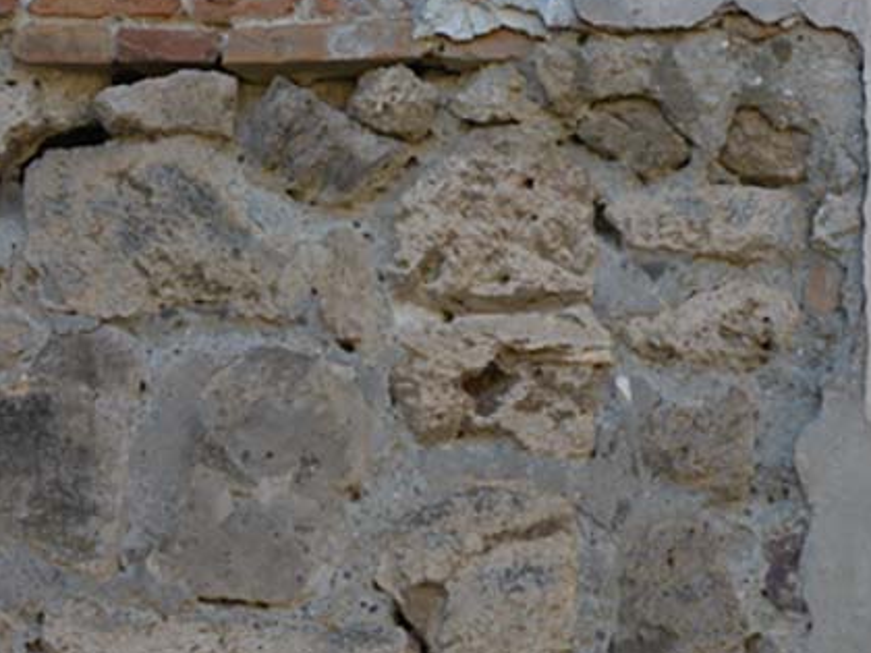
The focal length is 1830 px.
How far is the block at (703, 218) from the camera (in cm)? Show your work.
Opposite edges: (603, 213), (804, 230)
Real span ≈ 26.2 cm
Span in the image = √((804 - 603)² + (230 - 213)²) = 202 px
Depth = focal length × real span / span in the image = 1830 × 26.2 / 202 = 237.4 cm
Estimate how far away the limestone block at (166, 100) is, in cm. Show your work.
Opposite edges: (93, 105), (238, 105)
Real span ≈ 19.9 cm
Span in the image = 238 - 93 = 145 px
Depth = focal length × real span / span in the image = 1830 × 19.9 / 145 = 251.2 cm
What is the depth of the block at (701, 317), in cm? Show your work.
Opposite edges: (626, 322), (795, 326)
Real span ≈ 22.0 cm
Span in the image = √((795 - 626)² + (326 - 322)²) = 169 px
Depth = focal length × real span / span in the image = 1830 × 22.0 / 169 = 238.2 cm
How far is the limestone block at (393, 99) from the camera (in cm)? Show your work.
Opposite edges: (349, 103), (436, 103)
Real span ≈ 12.0 cm
Span in the image = 436 - 349 = 87 px
Depth = focal length × real span / span in the image = 1830 × 12.0 / 87 = 252.4 cm
